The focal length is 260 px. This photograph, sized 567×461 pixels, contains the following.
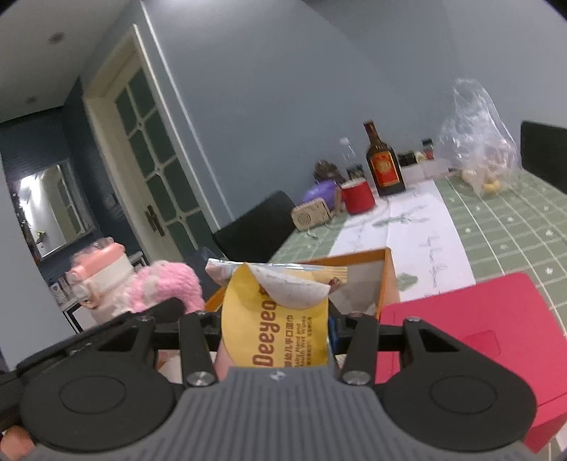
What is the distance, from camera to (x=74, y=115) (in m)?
1.633

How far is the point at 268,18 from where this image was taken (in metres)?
0.830

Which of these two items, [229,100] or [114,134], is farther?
[114,134]

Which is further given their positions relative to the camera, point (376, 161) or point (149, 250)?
point (149, 250)

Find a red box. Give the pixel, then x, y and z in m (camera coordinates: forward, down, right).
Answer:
(471,337), at (0.115, 0.055, 0.110)

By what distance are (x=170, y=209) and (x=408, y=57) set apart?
1642 millimetres

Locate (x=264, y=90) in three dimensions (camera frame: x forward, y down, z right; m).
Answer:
(0.990, -0.624, -0.062)

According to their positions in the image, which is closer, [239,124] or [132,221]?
[239,124]

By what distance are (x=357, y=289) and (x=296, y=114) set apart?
883 millimetres

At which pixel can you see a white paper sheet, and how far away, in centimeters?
(408, 231), 53.3 centimeters

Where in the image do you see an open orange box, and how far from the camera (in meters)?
(385, 284), 0.208 meters

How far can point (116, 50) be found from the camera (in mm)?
1164

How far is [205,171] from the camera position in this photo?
128.7cm

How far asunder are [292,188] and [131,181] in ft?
4.402

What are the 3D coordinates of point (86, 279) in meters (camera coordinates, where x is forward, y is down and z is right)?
(0.210, 0.039, -0.188)

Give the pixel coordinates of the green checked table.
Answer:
(514,227)

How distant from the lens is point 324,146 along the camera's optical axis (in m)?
0.997

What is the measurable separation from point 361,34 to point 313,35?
191 millimetres

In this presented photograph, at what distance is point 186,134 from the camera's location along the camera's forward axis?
1.240m

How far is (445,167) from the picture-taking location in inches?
29.89

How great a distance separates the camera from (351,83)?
0.847 m
